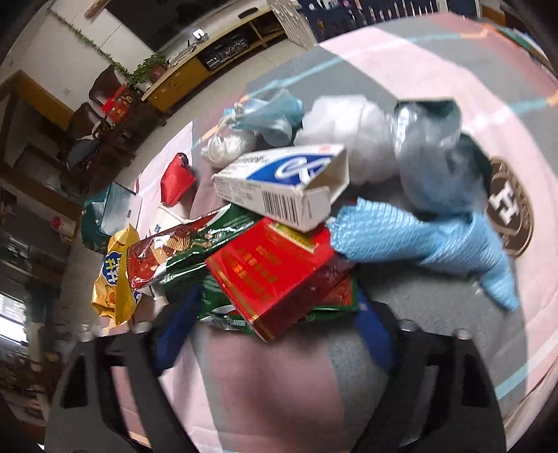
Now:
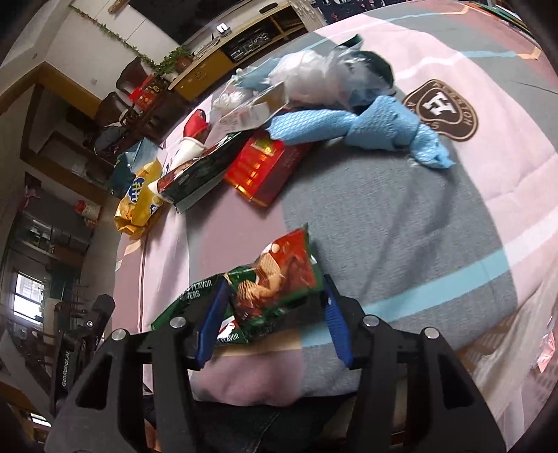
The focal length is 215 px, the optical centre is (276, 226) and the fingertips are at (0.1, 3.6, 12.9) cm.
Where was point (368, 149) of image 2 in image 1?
[436, 272]
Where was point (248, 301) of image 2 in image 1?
out of view
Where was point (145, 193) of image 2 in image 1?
[123, 282]
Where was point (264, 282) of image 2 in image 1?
out of view
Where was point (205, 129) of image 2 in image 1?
[190, 187]
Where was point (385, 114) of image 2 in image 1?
[478, 244]
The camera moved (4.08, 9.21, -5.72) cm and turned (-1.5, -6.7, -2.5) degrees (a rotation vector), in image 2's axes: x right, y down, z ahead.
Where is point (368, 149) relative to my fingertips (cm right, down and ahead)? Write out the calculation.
Same point in image 1: (436, 272)
Lens distortion: too large to triangulate
Depth ≈ 15.4 cm
Right of the camera ≈ 7.5 cm
Down from the camera ≈ -6.2 cm
Offset = (right, down, depth) − fingertips = (7.5, -6.2, 15.4) − (0.1, 3.6, 12.9) = (7.4, -9.8, 2.5) cm
Is that point where the fingertips would close? no
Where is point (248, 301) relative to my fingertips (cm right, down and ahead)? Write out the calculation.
Same point in image 1: out of view, so can't triangulate
Depth ≈ 11.4 cm
Right of the camera ≈ -1.5 cm
Down from the camera ≈ 4.2 cm
Offset = (right, down, depth) − fingertips = (-1.5, 4.2, 11.4) − (0.1, 3.6, 12.9) = (-1.6, 0.6, -1.5) cm
Is that point where the fingertips would close? yes
